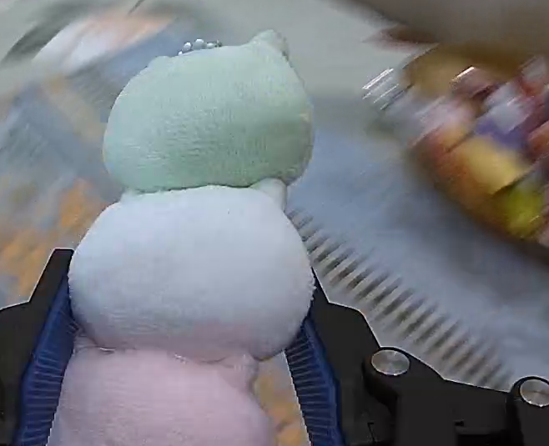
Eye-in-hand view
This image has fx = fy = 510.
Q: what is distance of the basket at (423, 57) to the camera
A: ~0.46 m
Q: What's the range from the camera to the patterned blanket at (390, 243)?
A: ~0.38 m
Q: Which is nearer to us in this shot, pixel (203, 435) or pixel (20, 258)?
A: pixel (203, 435)
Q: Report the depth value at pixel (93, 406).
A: ~0.09 m
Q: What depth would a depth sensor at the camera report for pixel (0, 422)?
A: ~0.07 m
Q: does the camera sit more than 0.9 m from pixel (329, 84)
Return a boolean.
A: false
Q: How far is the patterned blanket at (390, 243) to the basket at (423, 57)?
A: ~0.19 m
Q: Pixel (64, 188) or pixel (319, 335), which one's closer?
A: pixel (319, 335)
